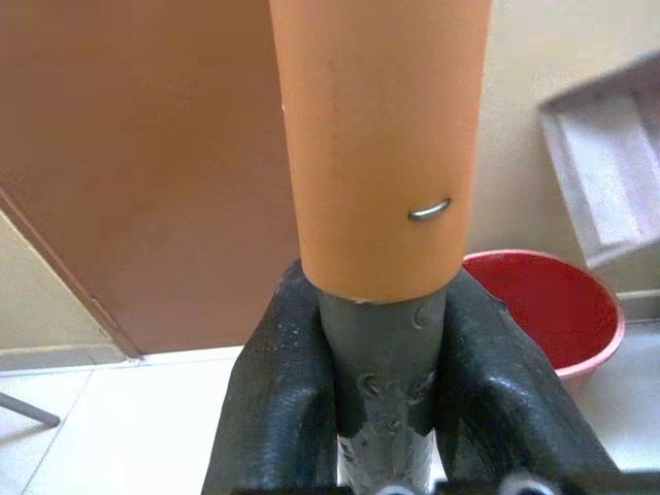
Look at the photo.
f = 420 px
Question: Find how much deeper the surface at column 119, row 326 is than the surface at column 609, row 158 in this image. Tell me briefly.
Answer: 0.399 metres.

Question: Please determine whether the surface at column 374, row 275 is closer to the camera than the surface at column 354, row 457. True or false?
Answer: True

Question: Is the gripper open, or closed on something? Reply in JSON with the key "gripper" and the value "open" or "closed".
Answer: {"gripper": "closed"}

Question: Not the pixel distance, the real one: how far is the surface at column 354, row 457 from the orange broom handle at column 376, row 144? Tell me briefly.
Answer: That's roughly 0.058 metres.

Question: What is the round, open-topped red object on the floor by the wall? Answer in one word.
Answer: bucket

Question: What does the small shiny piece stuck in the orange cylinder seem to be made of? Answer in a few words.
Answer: Shiny metal

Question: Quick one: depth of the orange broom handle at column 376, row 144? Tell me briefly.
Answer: About 0.055 metres from the camera.

